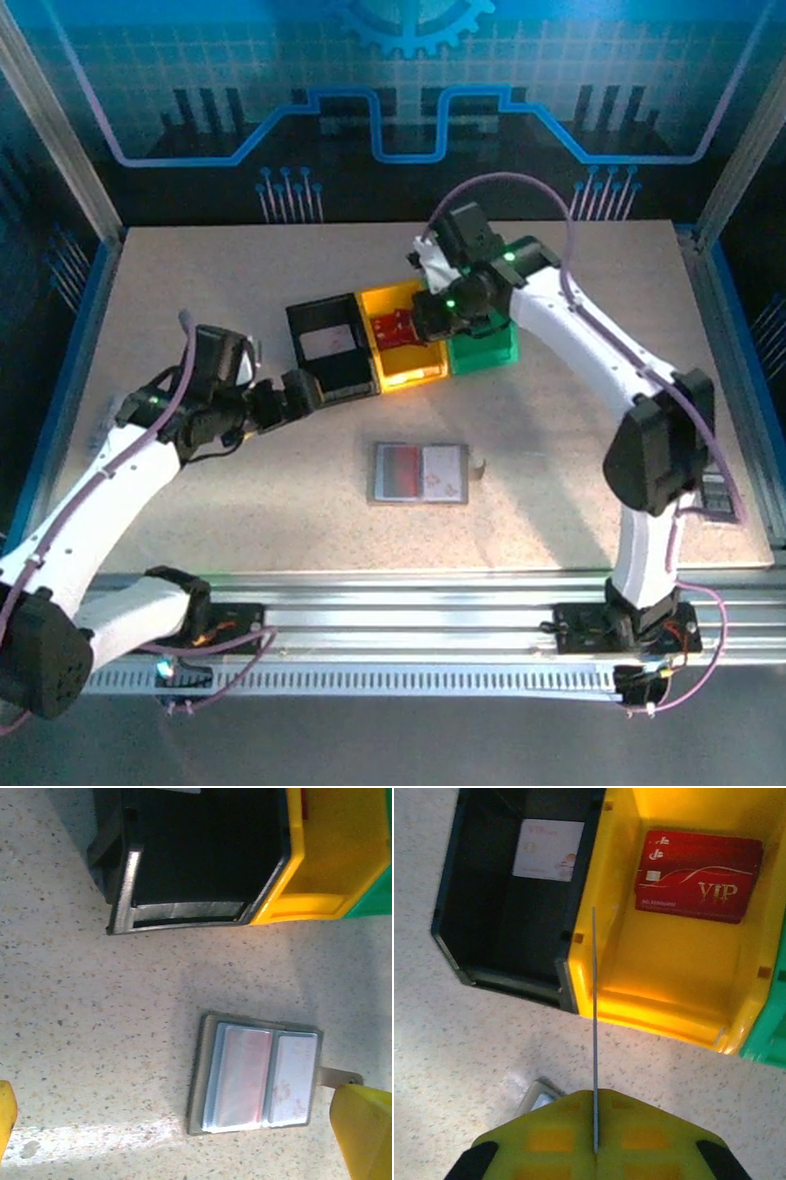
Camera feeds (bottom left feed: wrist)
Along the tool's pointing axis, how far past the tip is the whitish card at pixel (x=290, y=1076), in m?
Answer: 0.174
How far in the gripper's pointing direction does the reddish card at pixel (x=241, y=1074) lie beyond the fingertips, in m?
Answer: 0.151
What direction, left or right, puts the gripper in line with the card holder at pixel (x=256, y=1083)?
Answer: right
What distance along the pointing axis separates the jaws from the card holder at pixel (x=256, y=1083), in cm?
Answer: 15.5
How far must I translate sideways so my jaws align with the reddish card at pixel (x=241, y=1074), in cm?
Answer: right 6.2
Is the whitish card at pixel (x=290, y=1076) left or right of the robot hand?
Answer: right
